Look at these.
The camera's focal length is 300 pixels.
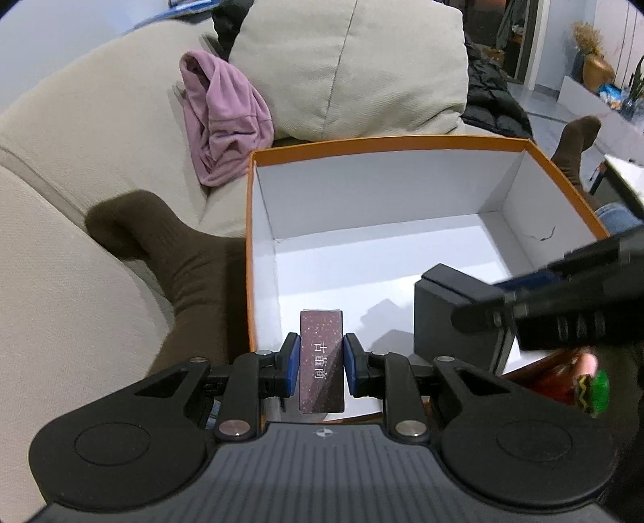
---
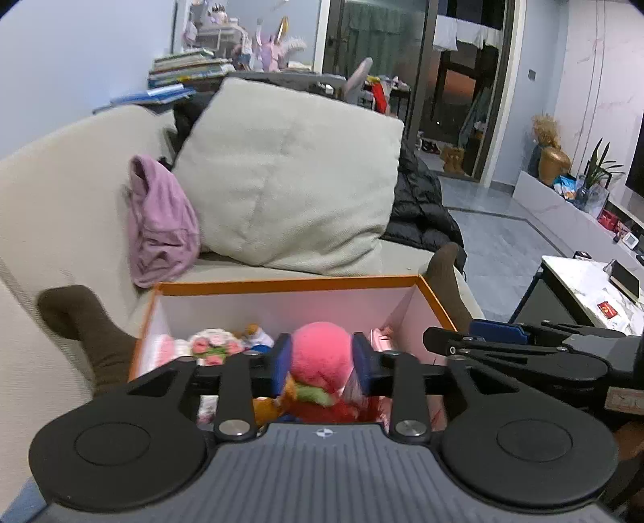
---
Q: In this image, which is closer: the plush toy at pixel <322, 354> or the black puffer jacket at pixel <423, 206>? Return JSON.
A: {"result": "plush toy"}
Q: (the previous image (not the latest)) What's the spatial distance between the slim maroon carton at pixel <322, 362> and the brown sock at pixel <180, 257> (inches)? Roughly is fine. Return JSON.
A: {"result_in": 7}
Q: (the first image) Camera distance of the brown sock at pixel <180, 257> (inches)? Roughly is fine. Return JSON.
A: {"result_in": 10}
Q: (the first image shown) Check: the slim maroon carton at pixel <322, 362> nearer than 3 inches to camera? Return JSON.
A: {"result": false}
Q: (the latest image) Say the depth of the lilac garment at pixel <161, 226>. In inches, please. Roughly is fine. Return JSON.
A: {"result_in": 16}
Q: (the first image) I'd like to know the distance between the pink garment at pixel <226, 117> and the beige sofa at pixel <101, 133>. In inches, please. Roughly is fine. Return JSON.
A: {"result_in": 7}
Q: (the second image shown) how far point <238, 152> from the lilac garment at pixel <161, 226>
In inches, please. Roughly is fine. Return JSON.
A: {"result_in": 8}
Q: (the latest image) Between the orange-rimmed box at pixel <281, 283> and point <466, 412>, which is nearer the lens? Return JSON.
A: {"result": "point <466, 412>"}
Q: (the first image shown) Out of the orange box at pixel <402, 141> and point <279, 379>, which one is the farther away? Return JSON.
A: {"result": "orange box at pixel <402, 141>"}
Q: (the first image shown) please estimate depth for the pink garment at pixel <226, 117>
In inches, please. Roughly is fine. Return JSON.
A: {"result_in": 14}
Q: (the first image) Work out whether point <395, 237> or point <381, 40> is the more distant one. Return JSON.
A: {"result": "point <381, 40>"}
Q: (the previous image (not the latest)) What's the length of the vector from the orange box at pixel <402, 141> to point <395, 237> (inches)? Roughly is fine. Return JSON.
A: {"result_in": 4}
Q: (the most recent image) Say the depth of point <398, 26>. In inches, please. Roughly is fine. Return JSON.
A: {"result_in": 83}
